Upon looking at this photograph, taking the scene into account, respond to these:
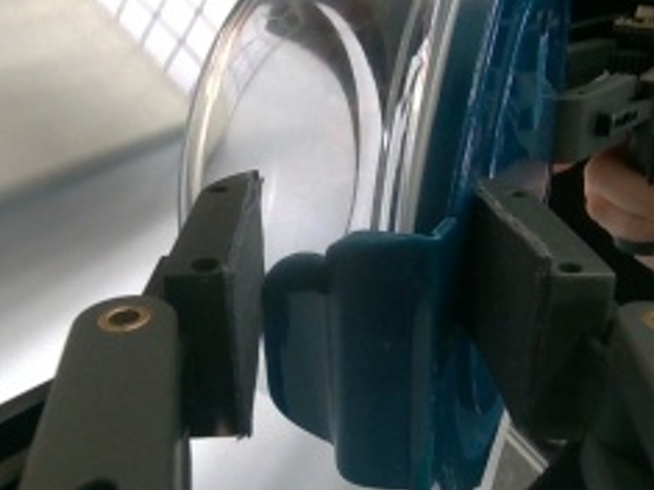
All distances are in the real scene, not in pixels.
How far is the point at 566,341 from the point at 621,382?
1.0 centimetres

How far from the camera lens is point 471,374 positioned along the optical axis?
5.00 inches

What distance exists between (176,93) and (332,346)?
34.1cm

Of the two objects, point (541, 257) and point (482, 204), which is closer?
point (541, 257)

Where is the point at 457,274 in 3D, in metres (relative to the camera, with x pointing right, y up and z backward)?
(0.023, -0.005, -0.105)

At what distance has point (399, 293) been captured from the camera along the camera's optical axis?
0.098 meters

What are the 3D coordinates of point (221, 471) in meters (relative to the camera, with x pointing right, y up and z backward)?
(-0.048, -0.104, -0.277)

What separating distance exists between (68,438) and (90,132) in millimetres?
313

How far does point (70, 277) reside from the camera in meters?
0.291

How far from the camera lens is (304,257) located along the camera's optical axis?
107 mm

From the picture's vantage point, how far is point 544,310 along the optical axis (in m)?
0.081

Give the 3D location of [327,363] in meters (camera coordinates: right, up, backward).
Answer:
(0.000, -0.022, -0.113)

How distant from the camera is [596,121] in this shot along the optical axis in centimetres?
20.1

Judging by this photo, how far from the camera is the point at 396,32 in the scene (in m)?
0.118

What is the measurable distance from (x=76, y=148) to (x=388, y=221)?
0.268m

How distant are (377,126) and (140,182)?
0.887 ft

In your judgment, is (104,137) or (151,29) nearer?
(104,137)

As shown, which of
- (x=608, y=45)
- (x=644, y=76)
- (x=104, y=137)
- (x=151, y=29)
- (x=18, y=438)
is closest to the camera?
(x=18, y=438)

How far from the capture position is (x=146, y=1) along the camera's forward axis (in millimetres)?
478

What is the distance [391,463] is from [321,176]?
5.8cm

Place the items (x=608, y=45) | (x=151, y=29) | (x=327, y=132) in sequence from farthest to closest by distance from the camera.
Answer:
(x=151, y=29) → (x=608, y=45) → (x=327, y=132)

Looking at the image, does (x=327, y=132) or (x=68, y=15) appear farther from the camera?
(x=68, y=15)

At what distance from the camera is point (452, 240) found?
0.330 feet
